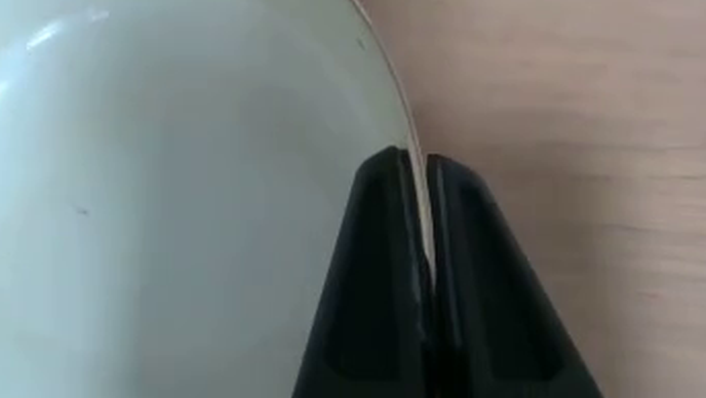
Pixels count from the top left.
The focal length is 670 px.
(1) The small bowl located at (85, 236) — depth?
Solution: approximately 6.3 inches
(2) From the camera, how far is the surface at (245, 1)?
Solution: approximately 5.9 inches
(3) At what distance from the camera does the surface at (571, 249) appear?
Solution: approximately 5.8 inches
(4) Let me know the depth of the surface at (694, 296).
Solution: approximately 5.5 inches
(5) What is the distance between the camera and the surface at (261, 89)?
Solution: approximately 6.0 inches
